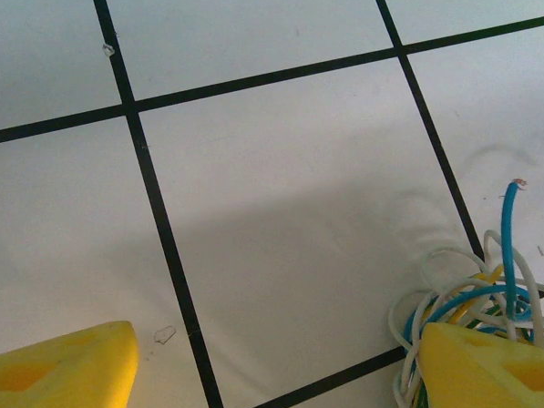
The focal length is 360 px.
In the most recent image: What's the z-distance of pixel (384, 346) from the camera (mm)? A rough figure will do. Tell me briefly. Close to 114 millimeters.
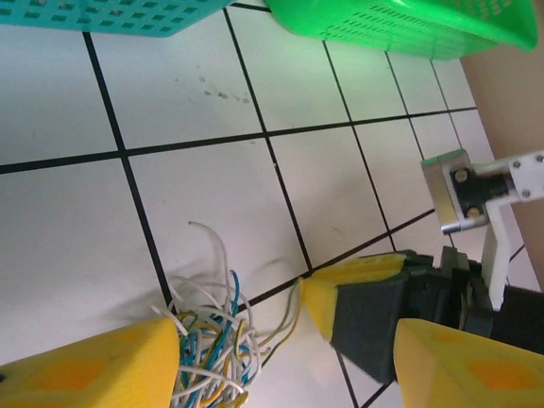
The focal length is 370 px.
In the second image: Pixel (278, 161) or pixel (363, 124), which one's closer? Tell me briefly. Pixel (278, 161), I think.
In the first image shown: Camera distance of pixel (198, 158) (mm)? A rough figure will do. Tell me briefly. It's roughly 115 millimeters from the lens.
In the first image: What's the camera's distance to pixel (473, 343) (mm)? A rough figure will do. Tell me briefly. It's roughly 78 millimeters from the lens.
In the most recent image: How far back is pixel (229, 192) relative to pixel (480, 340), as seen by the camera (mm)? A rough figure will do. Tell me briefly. The gap is 154 millimeters.
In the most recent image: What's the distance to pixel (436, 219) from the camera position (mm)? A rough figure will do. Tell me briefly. Roughly 374 millimeters.
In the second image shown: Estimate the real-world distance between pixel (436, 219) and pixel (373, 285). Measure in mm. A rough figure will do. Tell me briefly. ~215 millimeters
